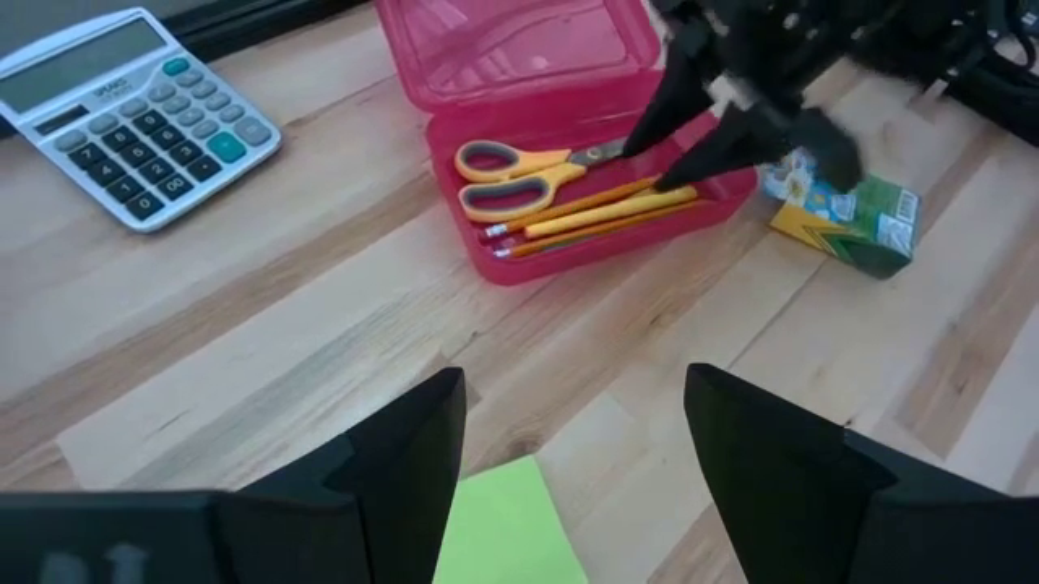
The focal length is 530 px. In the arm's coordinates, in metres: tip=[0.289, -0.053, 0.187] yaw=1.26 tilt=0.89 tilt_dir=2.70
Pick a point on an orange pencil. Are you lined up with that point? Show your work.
Orange pencil: pixel (531, 249)
Where the gripper would land if lowered vertically: (486, 518)
Error right in the picture ≈ 0.024 m
Error up in the picture ≈ 0.174 m
Picture right, in the arm's axes = (cos(yaw), sin(yaw)) = (cos(1.26), sin(1.26)) = (0.306, 0.952)
Picture up, in the arm's axes = (-sin(yaw), cos(yaw)) = (-0.952, 0.306)
Move = error right × picture right + error up × picture up = 0.024 × (0.306, 0.952) + 0.174 × (-0.952, 0.306) = (-0.158, 0.076) m
New position = tip + move = (0.289, -0.053) + (-0.158, 0.076) = (0.131, 0.023) m
Length of the move = √((-0.158)² + 0.076²) = 0.175 m
Lined up (within 0.02 m)? 0.175 ≥ 0.02, so no
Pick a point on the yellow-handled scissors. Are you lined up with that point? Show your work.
Yellow-handled scissors: pixel (536, 172)
Where the gripper would land if lowered vertically: (486, 518)
Error right in the picture ≈ 0.028 m
Error up in the picture ≈ 0.244 m
Picture right, in the arm's axes = (cos(yaw), sin(yaw)) = (cos(1.26), sin(1.26)) = (0.306, 0.952)
Picture up, in the arm's axes = (-sin(yaw), cos(yaw)) = (-0.952, 0.306)
Move = error right × picture right + error up × picture up = 0.028 × (0.306, 0.952) + 0.244 × (-0.952, 0.306) = (-0.224, 0.101) m
New position = tip + move = (0.289, -0.053) + (-0.224, 0.101) = (0.065, 0.048) m
Length of the move = √((-0.224)² + 0.101²) = 0.246 m
Lined up (within 0.02 m)? 0.246 ≥ 0.02, so no
